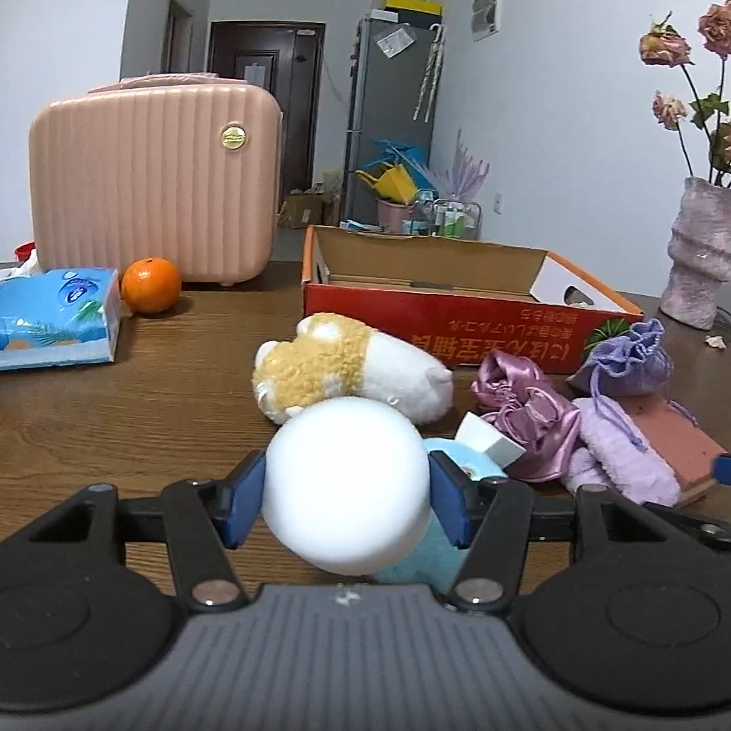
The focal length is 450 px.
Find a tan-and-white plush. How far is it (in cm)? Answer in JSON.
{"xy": [337, 356], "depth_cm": 29.4}
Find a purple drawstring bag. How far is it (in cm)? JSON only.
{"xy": [507, 372], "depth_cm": 28.9}
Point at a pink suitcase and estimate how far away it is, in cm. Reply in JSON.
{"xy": [159, 165], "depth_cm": 42.9}
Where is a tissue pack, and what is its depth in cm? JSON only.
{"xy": [58, 318], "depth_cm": 31.0}
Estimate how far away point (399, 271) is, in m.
0.575
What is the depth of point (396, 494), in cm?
12.4
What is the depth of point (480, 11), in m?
1.833
